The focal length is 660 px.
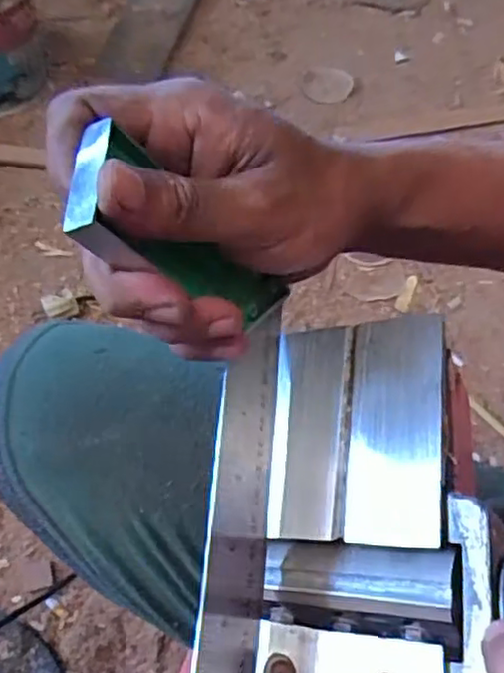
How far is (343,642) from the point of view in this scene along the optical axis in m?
0.231

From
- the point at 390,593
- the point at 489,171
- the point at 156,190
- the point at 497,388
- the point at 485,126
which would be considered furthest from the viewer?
the point at 485,126

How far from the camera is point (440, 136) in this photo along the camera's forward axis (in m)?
1.147

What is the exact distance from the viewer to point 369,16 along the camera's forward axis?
4.388ft

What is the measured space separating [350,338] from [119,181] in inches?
5.21

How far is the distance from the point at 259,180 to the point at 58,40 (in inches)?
45.33

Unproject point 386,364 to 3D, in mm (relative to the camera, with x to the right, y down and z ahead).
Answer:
(53, 11, 269)

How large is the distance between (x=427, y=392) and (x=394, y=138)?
91.7cm

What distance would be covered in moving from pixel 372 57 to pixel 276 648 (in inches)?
47.50

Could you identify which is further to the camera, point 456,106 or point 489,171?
point 456,106

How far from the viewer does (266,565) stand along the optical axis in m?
0.257

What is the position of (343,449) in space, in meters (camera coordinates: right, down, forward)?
(0.035, 0.044, 0.264)

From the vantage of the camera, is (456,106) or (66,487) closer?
(66,487)

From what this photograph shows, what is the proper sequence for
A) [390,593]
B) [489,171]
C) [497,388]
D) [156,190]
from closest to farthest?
1. [156,190]
2. [390,593]
3. [489,171]
4. [497,388]

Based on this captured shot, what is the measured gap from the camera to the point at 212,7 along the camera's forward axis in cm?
126.9

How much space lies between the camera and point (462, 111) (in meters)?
1.163

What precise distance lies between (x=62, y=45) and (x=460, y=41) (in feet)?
2.481

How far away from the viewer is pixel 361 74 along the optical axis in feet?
3.939

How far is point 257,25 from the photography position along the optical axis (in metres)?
1.261

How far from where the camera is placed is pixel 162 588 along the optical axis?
324 millimetres

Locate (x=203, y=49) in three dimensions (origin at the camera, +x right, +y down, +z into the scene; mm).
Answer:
(-91, -525, 1219)

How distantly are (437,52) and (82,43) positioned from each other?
2.191 feet

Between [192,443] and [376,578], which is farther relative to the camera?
[192,443]
